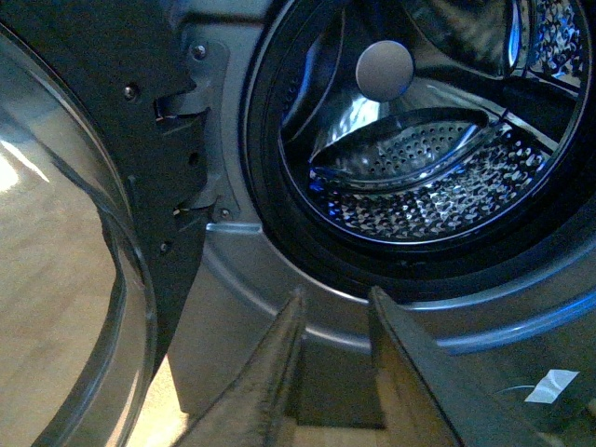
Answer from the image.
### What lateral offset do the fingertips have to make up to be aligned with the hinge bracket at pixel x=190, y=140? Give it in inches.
About 3.6 in left, I think.

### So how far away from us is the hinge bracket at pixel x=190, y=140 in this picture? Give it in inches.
It's roughly 11.3 in from the lens.

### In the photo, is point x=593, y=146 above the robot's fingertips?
Yes.

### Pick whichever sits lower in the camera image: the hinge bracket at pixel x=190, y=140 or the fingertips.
In the camera image, the fingertips appear lower than the hinge bracket at pixel x=190, y=140.

